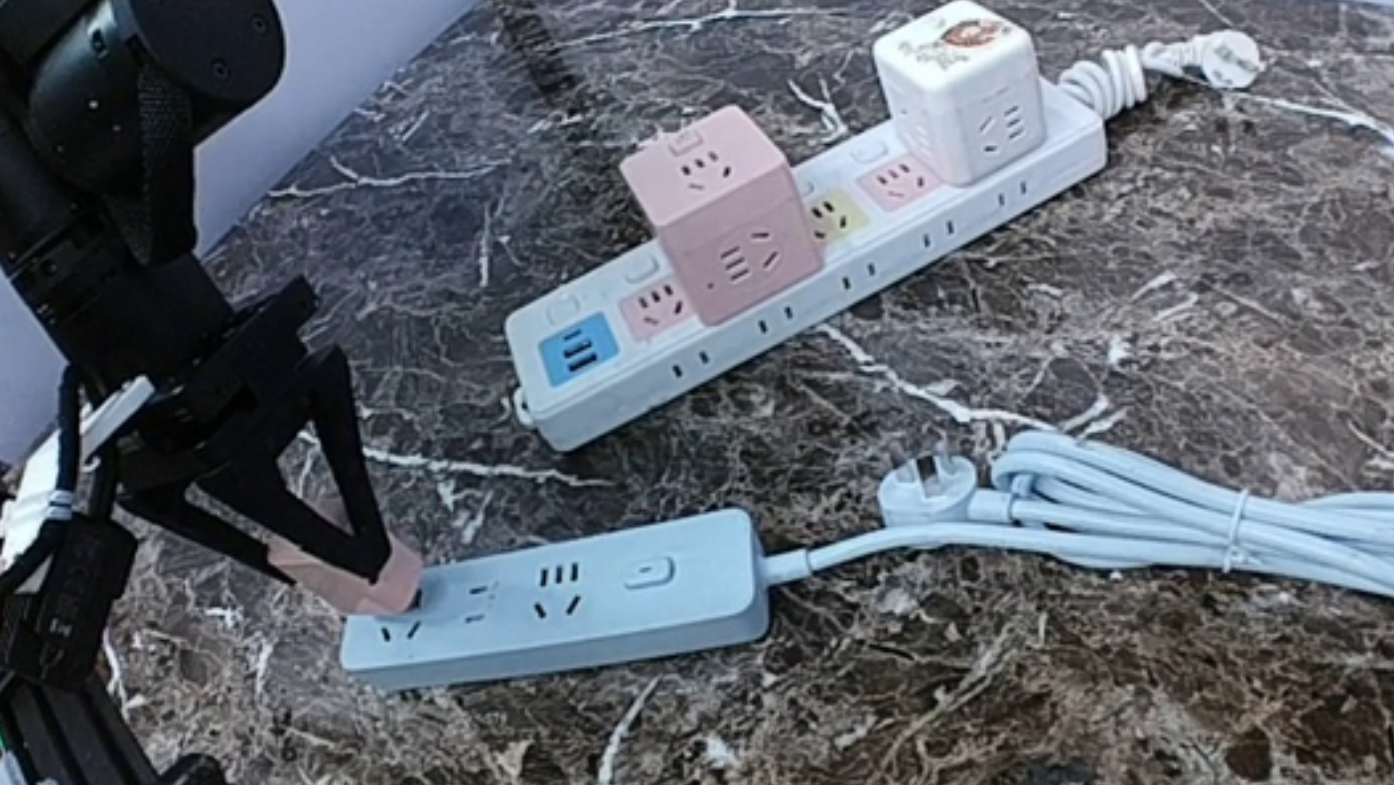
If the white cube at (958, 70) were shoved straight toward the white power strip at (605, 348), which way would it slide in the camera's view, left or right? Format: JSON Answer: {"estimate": "left"}
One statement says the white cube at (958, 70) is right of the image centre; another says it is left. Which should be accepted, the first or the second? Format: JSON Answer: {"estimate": "the first"}
